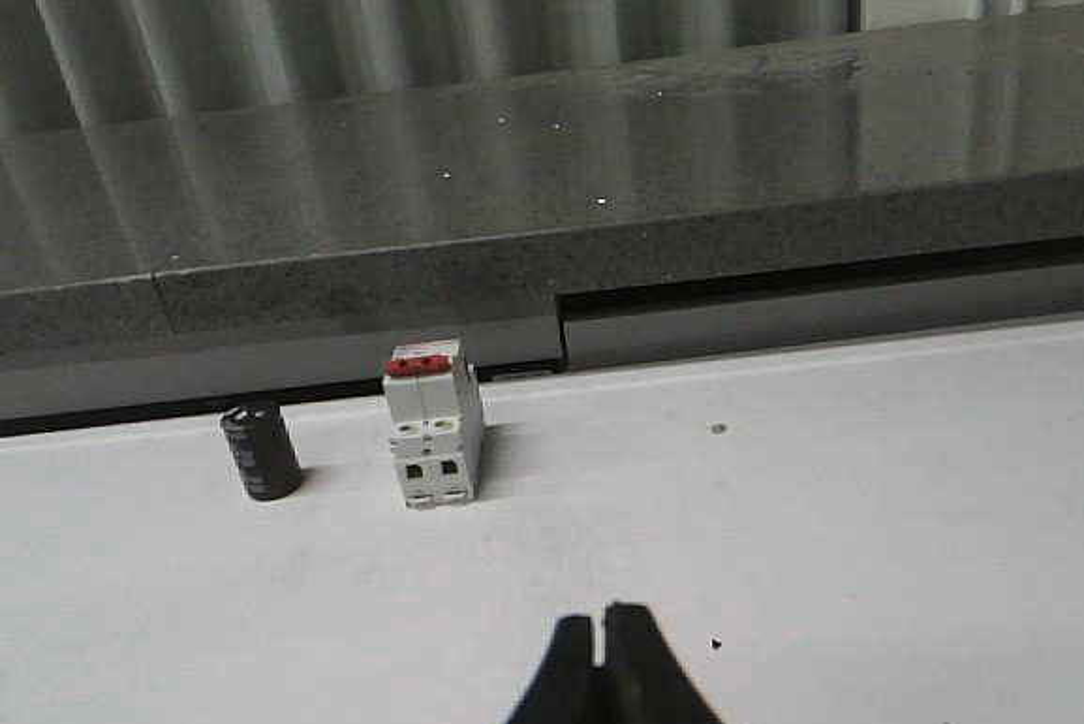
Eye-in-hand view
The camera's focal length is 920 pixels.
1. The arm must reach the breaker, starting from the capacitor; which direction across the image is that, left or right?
Right
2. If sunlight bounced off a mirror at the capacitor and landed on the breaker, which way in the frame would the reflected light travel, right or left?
Right
